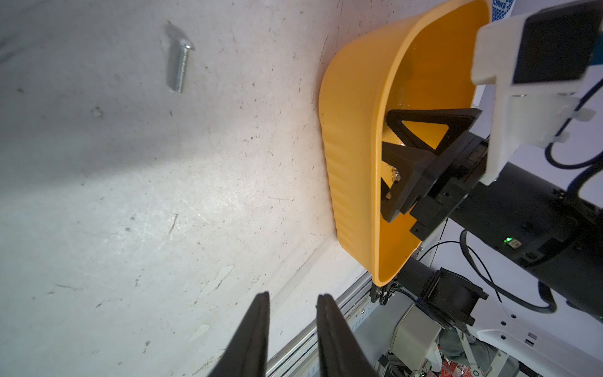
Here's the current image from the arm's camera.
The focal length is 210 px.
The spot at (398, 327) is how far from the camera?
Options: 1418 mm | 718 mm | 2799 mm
718 mm
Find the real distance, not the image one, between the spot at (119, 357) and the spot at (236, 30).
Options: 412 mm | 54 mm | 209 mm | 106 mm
209 mm
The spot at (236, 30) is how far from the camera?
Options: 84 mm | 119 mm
119 mm
